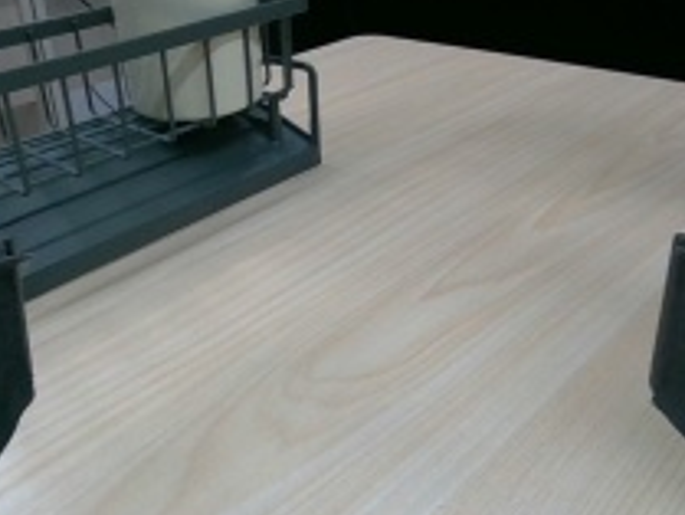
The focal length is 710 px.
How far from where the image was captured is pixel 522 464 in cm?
23.2

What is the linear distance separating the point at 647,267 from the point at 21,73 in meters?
0.28

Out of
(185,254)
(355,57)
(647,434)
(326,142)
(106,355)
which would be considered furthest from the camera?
(355,57)

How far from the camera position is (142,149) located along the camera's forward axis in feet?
1.29

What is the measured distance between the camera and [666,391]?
0.10 meters

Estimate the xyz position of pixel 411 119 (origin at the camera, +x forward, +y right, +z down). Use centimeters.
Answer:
(50.7, 4.8, -9.8)

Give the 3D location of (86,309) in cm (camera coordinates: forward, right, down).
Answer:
(30.9, -11.3, 2.3)

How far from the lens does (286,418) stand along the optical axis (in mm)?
249

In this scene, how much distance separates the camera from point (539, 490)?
222 millimetres

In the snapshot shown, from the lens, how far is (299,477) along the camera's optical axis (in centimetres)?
22.7

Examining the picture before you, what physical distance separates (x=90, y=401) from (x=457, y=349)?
13.9 cm

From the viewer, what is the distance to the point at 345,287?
1.052ft

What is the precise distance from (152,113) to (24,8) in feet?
4.58

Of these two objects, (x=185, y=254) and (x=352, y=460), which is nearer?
(x=352, y=460)

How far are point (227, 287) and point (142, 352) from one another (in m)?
0.06

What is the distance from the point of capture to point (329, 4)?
1537 millimetres

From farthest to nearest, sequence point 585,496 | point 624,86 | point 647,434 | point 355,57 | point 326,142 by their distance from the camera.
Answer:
1. point 355,57
2. point 624,86
3. point 326,142
4. point 647,434
5. point 585,496

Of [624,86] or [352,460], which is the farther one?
[624,86]

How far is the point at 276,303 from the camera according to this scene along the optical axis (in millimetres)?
311

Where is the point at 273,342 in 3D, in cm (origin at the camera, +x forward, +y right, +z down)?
(28.7, -2.8, 3.4)

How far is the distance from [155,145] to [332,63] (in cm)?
28.6

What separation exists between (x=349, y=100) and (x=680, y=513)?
0.40 meters
